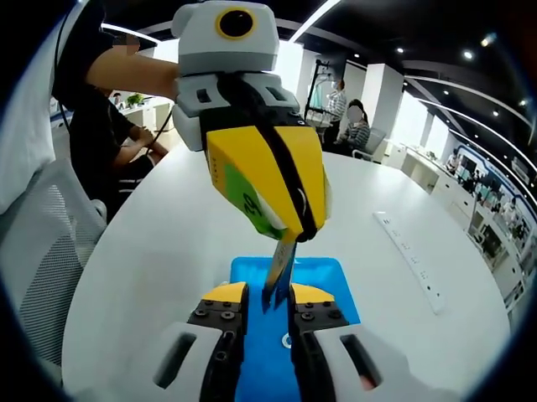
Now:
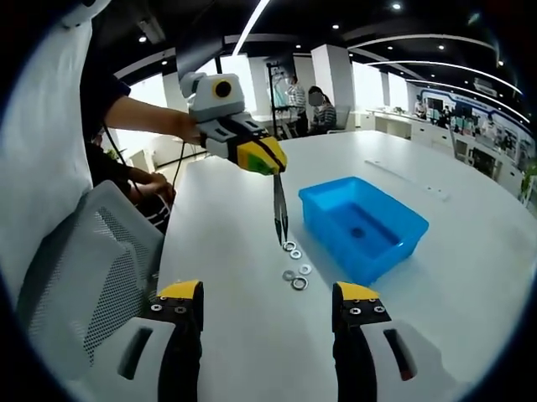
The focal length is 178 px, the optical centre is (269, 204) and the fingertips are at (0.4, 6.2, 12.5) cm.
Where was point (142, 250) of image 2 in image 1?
[83, 235]
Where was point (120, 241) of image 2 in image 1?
[65, 222]
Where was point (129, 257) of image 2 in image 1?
[69, 241]
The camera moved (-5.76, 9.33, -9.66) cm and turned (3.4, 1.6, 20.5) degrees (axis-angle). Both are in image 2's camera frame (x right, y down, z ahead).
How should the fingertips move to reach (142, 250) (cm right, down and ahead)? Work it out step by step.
Match in image 1: (83, 235)
Lens distortion: too large to triangulate
Depth by eye ≈ 24.1 cm
Right of the camera ≈ -21.9 cm
Down from the camera ≈ 8.0 cm
Offset = (right, down, depth) - fingertips = (-21.9, 8.0, 24.1) - (0.4, 6.2, 12.5) = (-22.3, 1.8, 11.6) cm
Is that point where the fingertips would close? no
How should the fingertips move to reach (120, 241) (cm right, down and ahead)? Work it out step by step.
Match in image 1: (65, 222)
Lens distortion: too large to triangulate
Depth by eye ≈ 20.5 cm
Right of the camera ≈ -23.9 cm
Down from the camera ≈ 5.9 cm
Offset = (right, down, depth) - fingertips = (-23.9, 5.9, 20.5) - (0.4, 6.2, 12.5) = (-24.3, -0.3, 8.0) cm
Is that point where the fingertips would close? no
